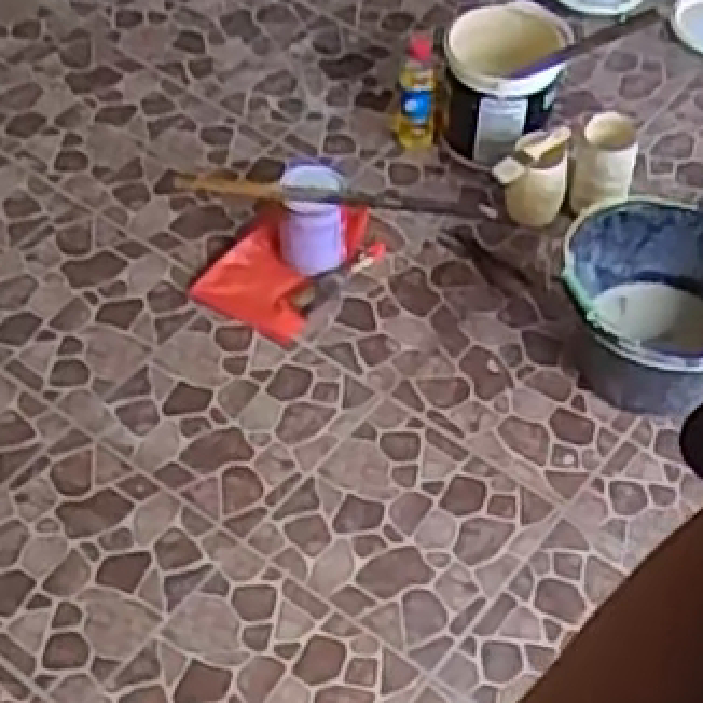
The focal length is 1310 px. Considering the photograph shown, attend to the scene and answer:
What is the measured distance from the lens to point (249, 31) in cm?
221.5

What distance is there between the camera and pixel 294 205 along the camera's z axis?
6.173 feet

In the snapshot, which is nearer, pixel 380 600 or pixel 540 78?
pixel 380 600

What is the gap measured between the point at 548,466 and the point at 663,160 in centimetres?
60.2

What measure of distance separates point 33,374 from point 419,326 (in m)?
0.537

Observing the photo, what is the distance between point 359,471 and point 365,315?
0.853 ft

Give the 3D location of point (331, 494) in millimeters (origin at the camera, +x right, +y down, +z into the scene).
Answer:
(-26, 186, 1686)

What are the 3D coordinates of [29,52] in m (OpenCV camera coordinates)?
(-0.523, -0.485, 2.186)

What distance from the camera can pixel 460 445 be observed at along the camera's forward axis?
1746mm

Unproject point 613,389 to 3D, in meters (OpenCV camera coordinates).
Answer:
(0.363, 0.053, 1.792)

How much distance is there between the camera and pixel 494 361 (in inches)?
71.58

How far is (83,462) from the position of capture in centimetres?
171.1

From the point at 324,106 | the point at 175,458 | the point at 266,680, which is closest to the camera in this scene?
the point at 266,680

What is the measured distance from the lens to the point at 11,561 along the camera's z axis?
1632 mm

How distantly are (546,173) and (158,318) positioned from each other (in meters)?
0.596

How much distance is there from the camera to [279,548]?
164.6cm

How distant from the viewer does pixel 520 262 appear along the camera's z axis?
1.948 meters

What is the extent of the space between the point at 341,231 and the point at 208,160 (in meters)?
0.278

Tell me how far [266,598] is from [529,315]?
0.564 meters

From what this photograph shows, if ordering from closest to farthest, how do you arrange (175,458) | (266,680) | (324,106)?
(266,680)
(175,458)
(324,106)

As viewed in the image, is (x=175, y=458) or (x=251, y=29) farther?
(x=251, y=29)

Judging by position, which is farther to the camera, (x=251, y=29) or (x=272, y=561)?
(x=251, y=29)

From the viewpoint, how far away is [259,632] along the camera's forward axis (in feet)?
5.132
